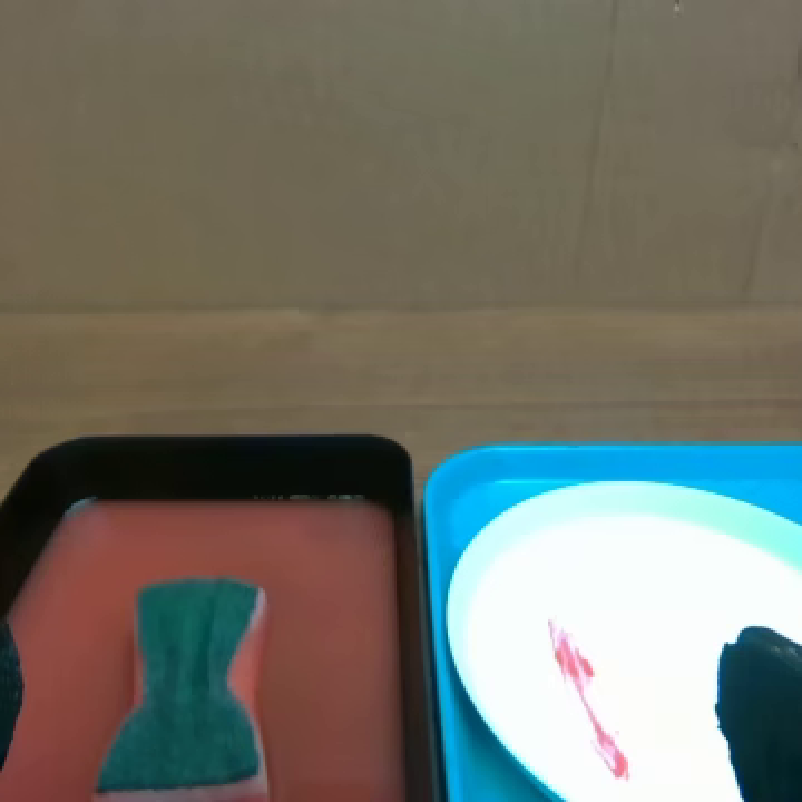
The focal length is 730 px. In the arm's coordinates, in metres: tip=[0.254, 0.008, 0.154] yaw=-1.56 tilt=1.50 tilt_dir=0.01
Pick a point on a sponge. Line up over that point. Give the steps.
Sponge: at (183, 756)
Spot straight below the gripper: below the picture
Gap right in the picture ≈ -0.060 m
Gap up in the picture ≈ 0.077 m
Picture right, in the arm's axes = (cos(yaw), sin(yaw)) = (cos(-1.56), sin(-1.56)) = (0.011, -1.000)
Picture up, in the arm's axes = (-sin(yaw), cos(yaw)) = (1.000, 0.011)
Move = gap right × picture right + gap up × picture up = -0.060 × (0.011, -1.000) + 0.077 × (1.000, 0.011) = (0.076, 0.061) m
Goal = tip + move = (0.254, 0.008) + (0.076, 0.061) = (0.330, 0.069) m
Length of the move = √(0.076² + 0.061²) = 0.097 m
Already lined up (within 0.02 m)? 0.097 ≥ 0.02, so no
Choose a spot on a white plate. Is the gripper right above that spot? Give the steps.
White plate: at (640, 566)
Spot straight below the gripper: below the picture
Gap right in the picture ≈ 0.123 m
Gap up in the picture ≈ 0.186 m
Picture right, in the arm's axes = (cos(yaw), sin(yaw)) = (cos(-1.56), sin(-1.56)) = (0.011, -1.000)
Picture up, in the arm's axes = (-sin(yaw), cos(yaw)) = (1.000, 0.011)
Move = gap right × picture right + gap up × picture up = 0.123 × (0.011, -1.000) + 0.186 × (1.000, 0.011) = (0.187, -0.121) m
Goal = tip + move = (0.254, 0.008) + (0.187, -0.121) = (0.441, -0.113) m
Length of the move = √(0.187² + (-0.121)²) = 0.223 m
Lined up (within 0.02 m)? 0.223 ≥ 0.02, so no
